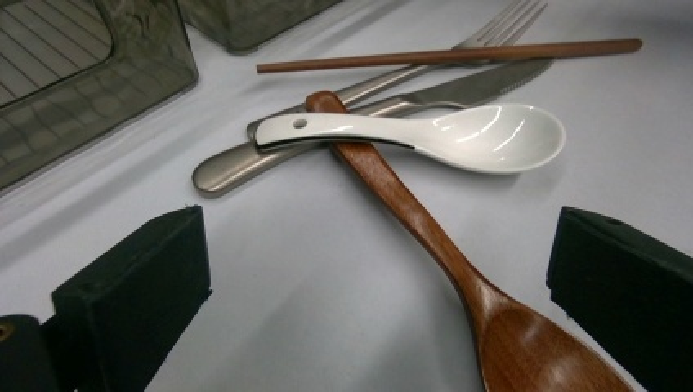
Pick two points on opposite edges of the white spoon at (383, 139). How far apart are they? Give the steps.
Physical size ≈ 13.3 cm
Edges: (255, 139), (564, 139)
Apparent size = 564 - 255 = 309 px
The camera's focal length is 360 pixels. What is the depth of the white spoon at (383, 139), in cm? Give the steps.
Distance = focal length * physical size / apparent size = 360 * 13.3 / 309 = 15.5 cm
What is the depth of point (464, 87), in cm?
19.6
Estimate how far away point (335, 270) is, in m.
0.133
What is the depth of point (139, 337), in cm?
6.0
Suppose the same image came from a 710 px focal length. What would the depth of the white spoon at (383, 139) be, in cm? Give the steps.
Distance = focal length * physical size / apparent size = 710 * 13.3 / 309 = 30.6 cm
